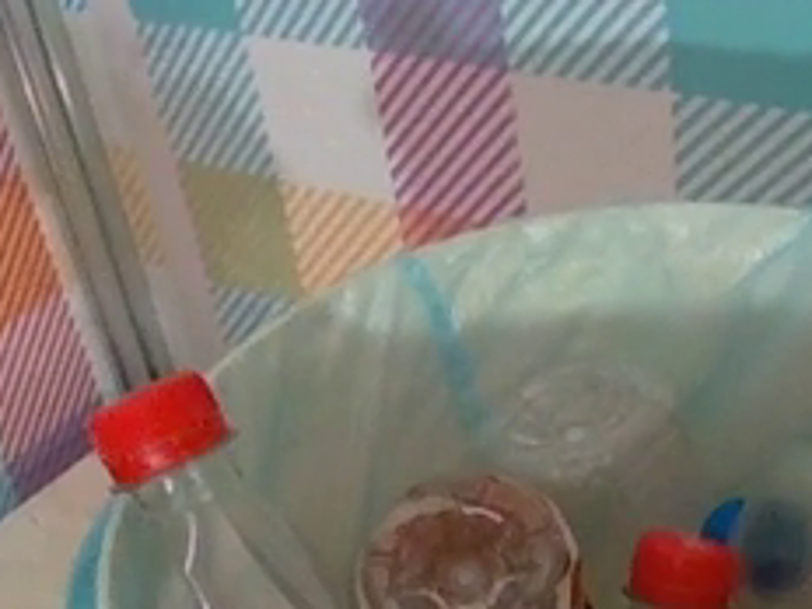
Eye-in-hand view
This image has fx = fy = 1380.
**What's the grasp width for the red cap near x=166, y=425? No need to be exact.**
2 centimeters

**Could you tell me how long the red cap near x=166, y=425 is in the real world? No need to be exact.**
3 centimeters

**Tell me the distance from the camera to the red cap near x=166, y=425. No need to be exact.**
32 centimeters

